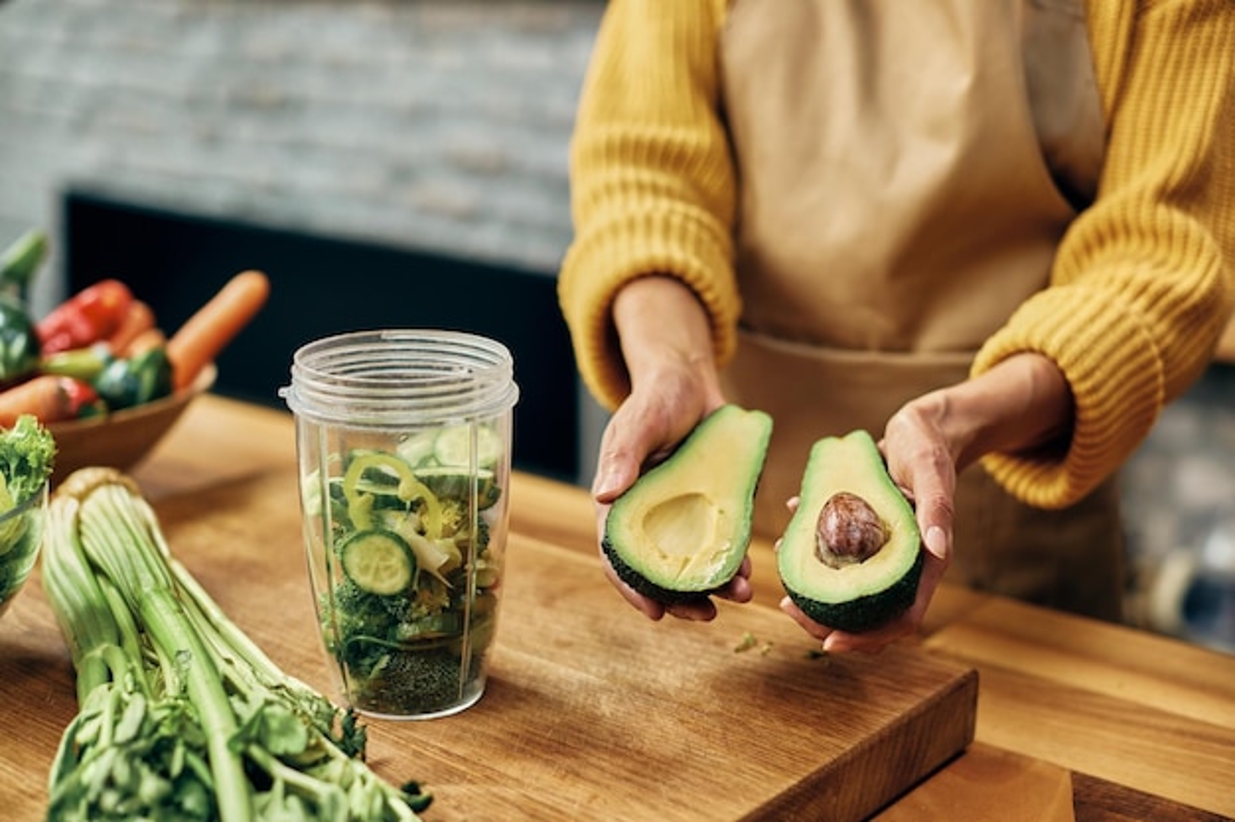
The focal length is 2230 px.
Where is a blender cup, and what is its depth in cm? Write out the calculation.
Pixel: (403, 511)
Opposite edges: (399, 330), (411, 716)
Span in the image = sqrt((411 - 399)^2 + (716 - 330)^2) = 386 px
Physical span ≈ 18.5 cm
Distance = focal length * physical span / span in the image = 2230 * 18.5 / 386 = 106.9 cm
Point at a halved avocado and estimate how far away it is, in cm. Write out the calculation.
Pixel: (691, 509)
Opposite edges: (638, 590), (758, 411)
Span in the image = sqrt((758 - 638)^2 + (590 - 411)^2) = 216 px
Physical span ≈ 10.7 cm
Distance = focal length * physical span / span in the image = 2230 * 10.7 / 216 = 110.5 cm
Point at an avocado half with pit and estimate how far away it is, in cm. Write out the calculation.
Pixel: (851, 539)
Opposite edges: (847, 434), (855, 631)
Span in the image = sqrt((855 - 847)^2 + (631 - 434)^2) = 197 px
Physical span ≈ 9.3 cm
Distance = focal length * physical span / span in the image = 2230 * 9.3 / 197 = 105.3 cm
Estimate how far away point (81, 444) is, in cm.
134.5
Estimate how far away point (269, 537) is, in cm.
131.5
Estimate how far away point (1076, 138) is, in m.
1.36
